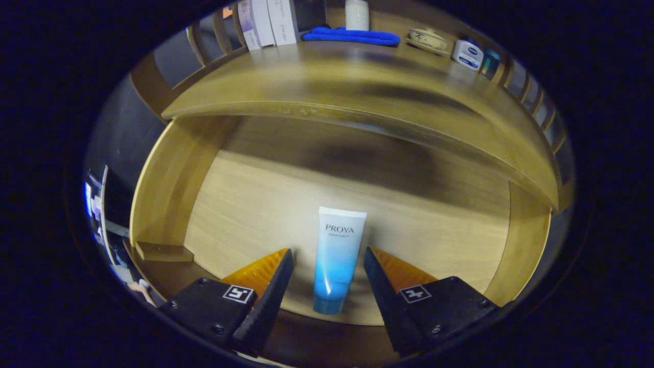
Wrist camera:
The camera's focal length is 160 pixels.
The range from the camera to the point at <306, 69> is 0.089 meters.
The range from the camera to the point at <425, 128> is 0.063 meters.
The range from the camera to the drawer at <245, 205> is 0.172 meters.
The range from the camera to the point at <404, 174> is 0.175 meters.
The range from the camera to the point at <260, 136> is 0.212 meters.
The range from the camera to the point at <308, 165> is 0.188 meters.
